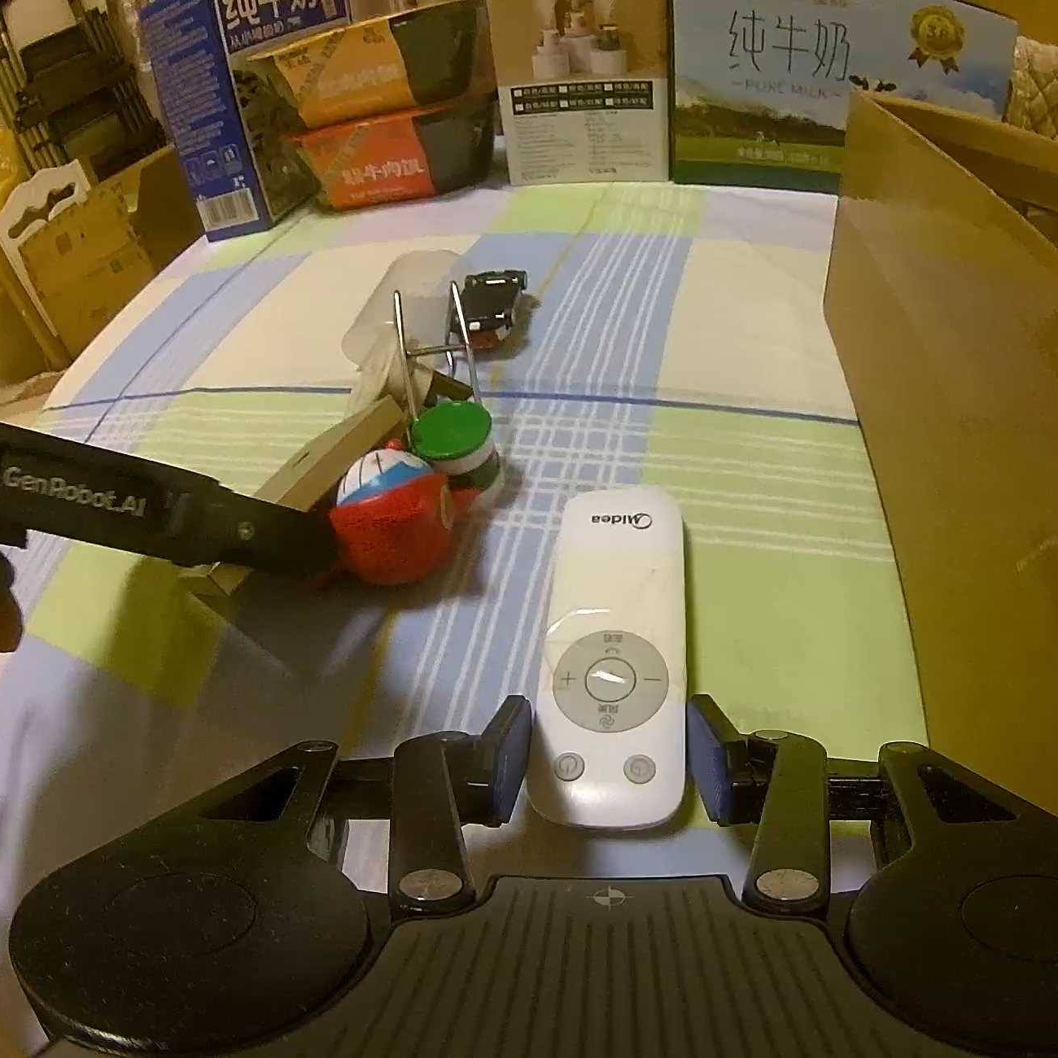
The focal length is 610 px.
(1) A gripper starting at the camera moves straight at a fixed speed. Which of the green cap at x=453, y=427 or the remote takes less time to reach?
(1) the remote (2) the green cap
Solution: (1)
(2) If I flick the cardboard box at x=1046, y=332 sideways toward whichever left-or-right border of the image is closest, does it go right or left?
(1) left (2) right
Solution: (2)
(3) A time-of-flight sensor at the camera times light round trips. Which gives the shorter round trip: the green cap at x=453, y=427 or the remote?
(1) the green cap (2) the remote
Solution: (2)
